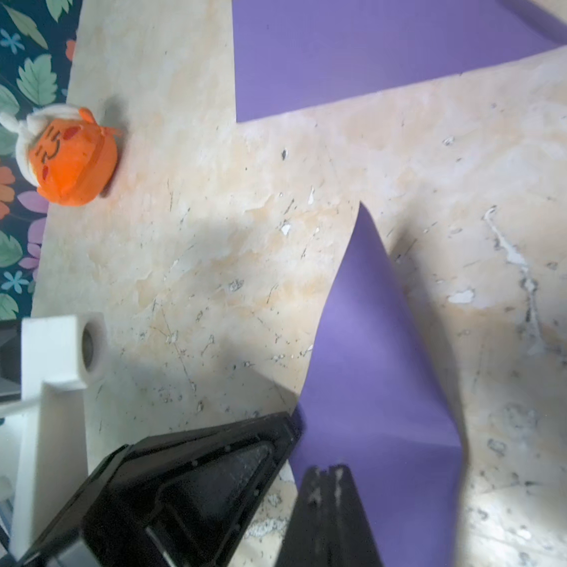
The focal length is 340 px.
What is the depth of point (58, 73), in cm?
56.9
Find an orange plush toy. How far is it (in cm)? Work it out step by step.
Position in the image: (67, 153)
Opposite edges: (18, 163), (116, 146)
Apparent span = √((116 − 18)² + (163 − 146)²) = 99 px
Real span ≈ 9.7 cm
Depth = focal length × real span / apparent span = 340 × 9.7 / 99 = 33.3 cm
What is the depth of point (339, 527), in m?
0.070
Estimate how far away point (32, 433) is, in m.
0.132
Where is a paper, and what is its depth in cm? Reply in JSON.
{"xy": [374, 411], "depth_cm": 15.5}
